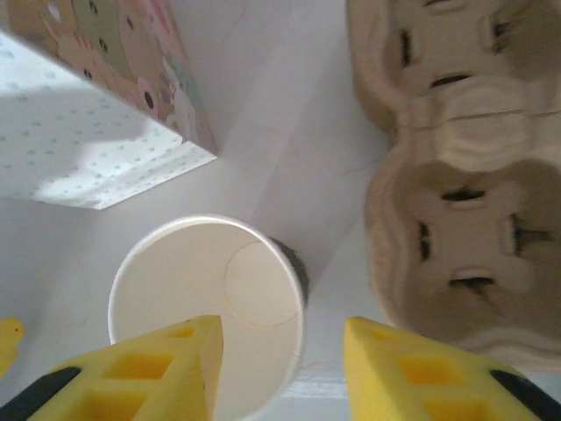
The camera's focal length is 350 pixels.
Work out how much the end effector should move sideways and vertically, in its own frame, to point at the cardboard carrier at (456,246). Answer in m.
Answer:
0.094m right / 0.028m down.
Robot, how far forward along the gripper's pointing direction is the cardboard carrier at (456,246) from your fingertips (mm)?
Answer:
89mm.
